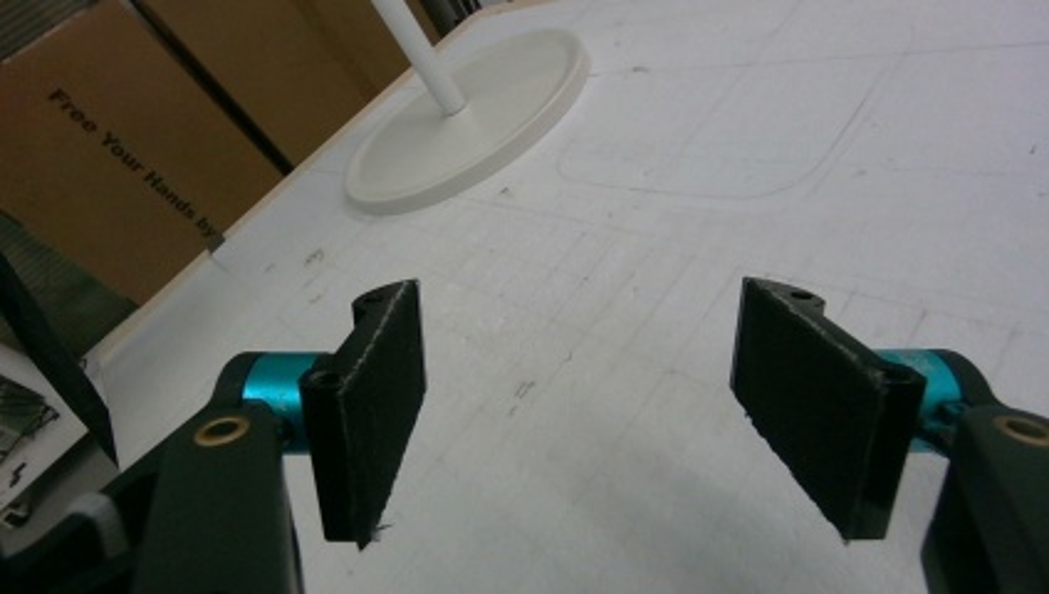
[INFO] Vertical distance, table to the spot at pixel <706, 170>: 0 mm
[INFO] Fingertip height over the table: 73 mm
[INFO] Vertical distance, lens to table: 151 mm
